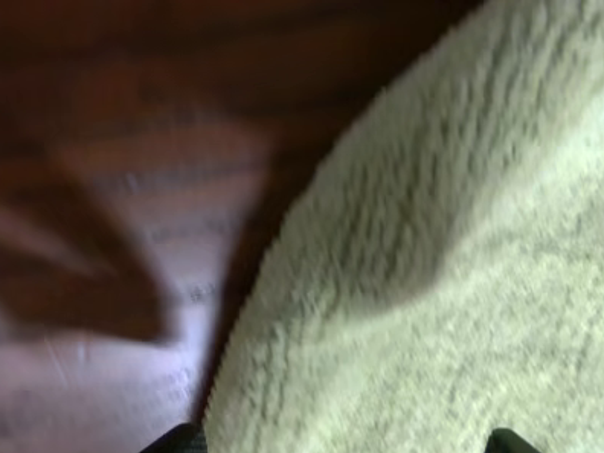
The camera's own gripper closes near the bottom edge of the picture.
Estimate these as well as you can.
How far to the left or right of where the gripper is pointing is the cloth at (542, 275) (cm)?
5.5 centimetres to the right

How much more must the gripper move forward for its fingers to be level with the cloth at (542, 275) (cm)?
4.8 centimetres

